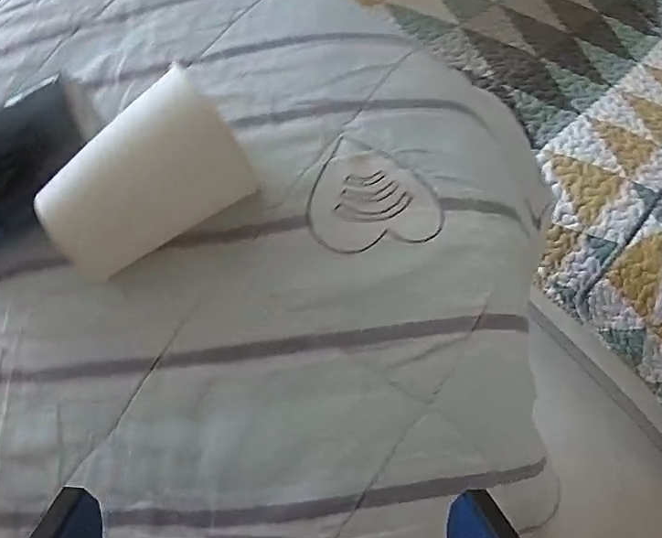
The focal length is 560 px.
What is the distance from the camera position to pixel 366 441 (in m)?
0.220

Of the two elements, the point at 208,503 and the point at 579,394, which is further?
the point at 579,394

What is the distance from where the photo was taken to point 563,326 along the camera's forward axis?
33.31 inches

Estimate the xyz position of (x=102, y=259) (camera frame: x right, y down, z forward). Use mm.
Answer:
(-98, -6, 231)

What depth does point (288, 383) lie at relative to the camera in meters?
0.232

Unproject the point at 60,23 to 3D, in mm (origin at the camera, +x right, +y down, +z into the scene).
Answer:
(-190, -188, 353)

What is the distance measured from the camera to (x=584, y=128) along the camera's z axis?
72.3 centimetres

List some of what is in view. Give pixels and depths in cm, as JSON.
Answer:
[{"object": "quilt-covered round bench", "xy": [282, 367], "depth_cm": 23.5}]

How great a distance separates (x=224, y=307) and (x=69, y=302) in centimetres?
8.0

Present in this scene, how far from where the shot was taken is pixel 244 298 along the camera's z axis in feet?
0.819

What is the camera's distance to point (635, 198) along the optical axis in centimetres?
65.9

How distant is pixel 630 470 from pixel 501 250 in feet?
2.628

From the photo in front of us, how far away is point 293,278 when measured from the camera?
25.3 centimetres

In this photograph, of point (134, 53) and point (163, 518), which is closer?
point (163, 518)

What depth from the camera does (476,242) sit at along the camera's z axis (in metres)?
0.258

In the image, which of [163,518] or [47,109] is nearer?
[163,518]

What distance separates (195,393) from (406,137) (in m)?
0.165

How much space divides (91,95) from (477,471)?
0.299 meters
